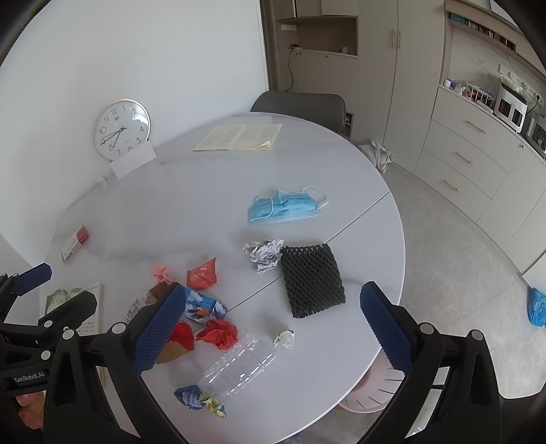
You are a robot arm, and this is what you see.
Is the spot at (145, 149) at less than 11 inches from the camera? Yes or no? No
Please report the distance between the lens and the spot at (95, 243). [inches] Approximately 18.5 inches
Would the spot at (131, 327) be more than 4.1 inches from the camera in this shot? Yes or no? No
